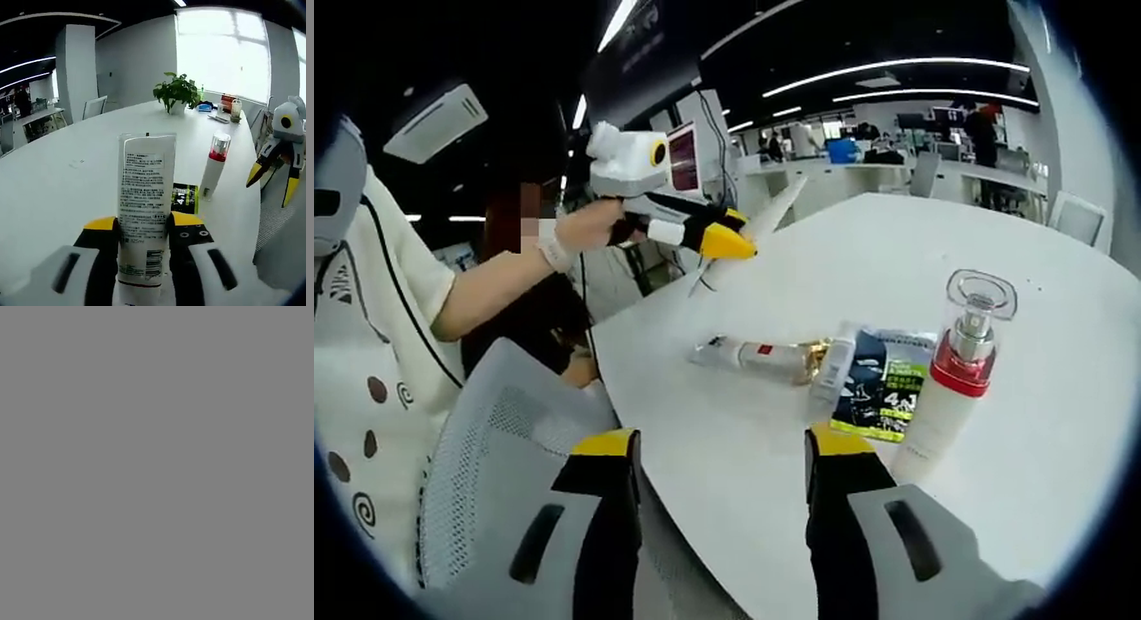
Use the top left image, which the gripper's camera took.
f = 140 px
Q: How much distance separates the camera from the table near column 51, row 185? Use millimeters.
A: 328
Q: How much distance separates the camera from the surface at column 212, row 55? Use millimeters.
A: 1751
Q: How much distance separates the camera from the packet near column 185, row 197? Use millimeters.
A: 312
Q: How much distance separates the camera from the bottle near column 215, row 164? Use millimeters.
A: 254
